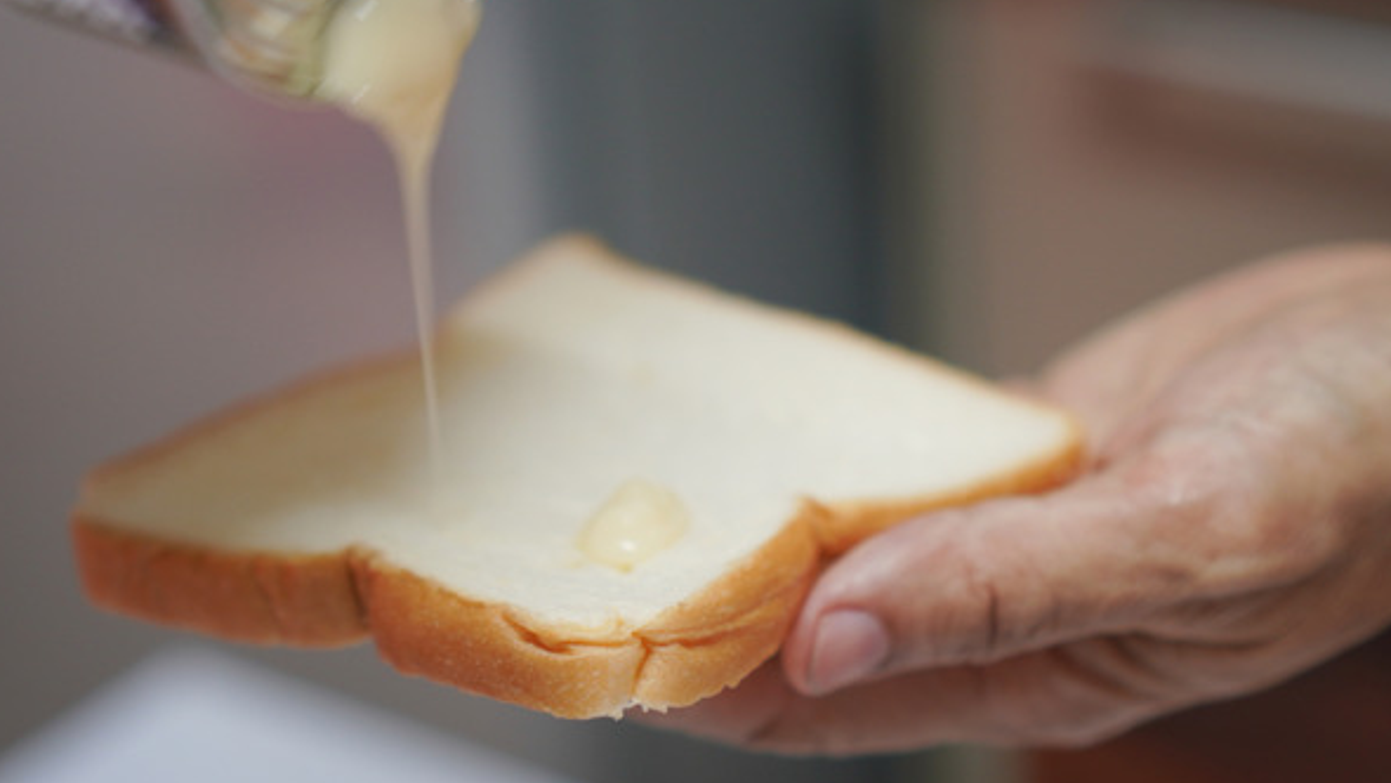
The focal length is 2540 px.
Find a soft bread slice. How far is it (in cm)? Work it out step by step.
Location: (548, 472)
Opposite edges: (81, 550), (1071, 423)
Size in pixels = sqrt((1071 - 81)^2 + (550 - 423)^2) = 998 px
Physical size ≈ 14.0 cm
Depth = focal length * physical size / size in pixels = 2540 * 14.0 / 998 = 35.6 cm
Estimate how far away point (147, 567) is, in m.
0.344
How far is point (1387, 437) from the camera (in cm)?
33.5
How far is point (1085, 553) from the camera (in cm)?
30.9
